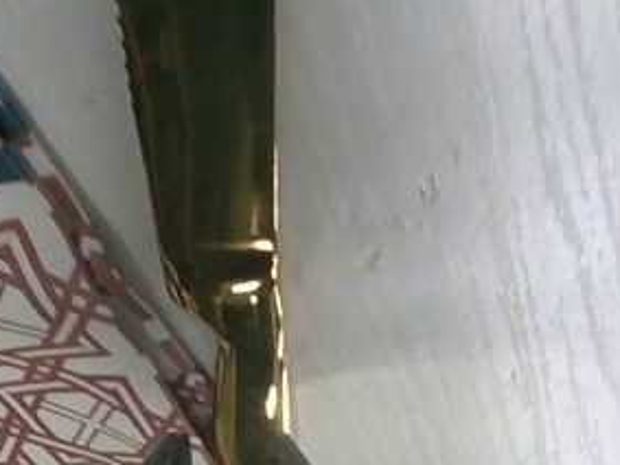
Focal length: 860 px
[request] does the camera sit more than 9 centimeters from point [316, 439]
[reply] Yes.
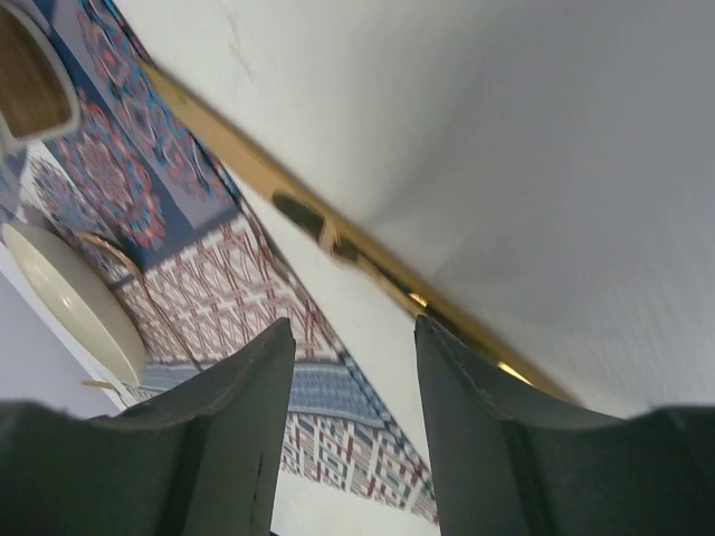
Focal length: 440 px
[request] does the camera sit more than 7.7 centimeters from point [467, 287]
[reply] Yes.
